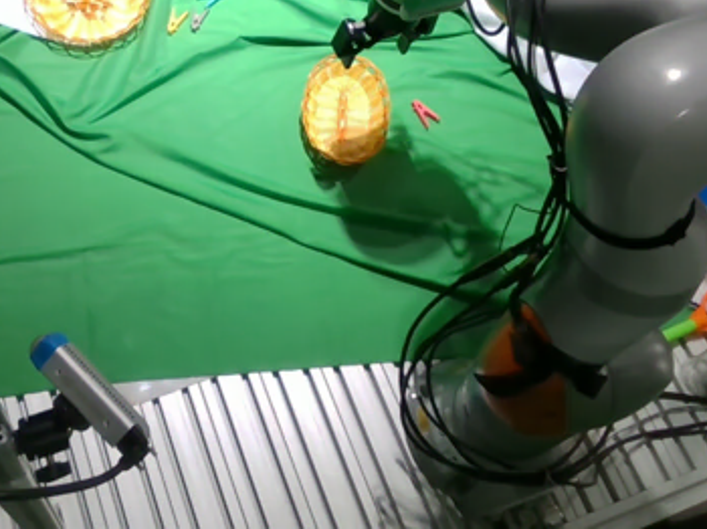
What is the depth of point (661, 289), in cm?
82.5
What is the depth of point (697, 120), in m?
0.687
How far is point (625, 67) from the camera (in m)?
0.718
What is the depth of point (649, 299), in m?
0.836
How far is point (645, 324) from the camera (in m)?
0.859
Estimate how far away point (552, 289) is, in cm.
90.7
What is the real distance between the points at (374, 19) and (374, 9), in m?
0.015
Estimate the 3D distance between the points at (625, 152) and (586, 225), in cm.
12.8
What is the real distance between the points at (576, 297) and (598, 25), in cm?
25.9
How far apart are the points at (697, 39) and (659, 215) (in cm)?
14.4
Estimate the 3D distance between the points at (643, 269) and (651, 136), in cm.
17.0
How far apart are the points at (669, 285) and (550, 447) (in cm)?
25.1
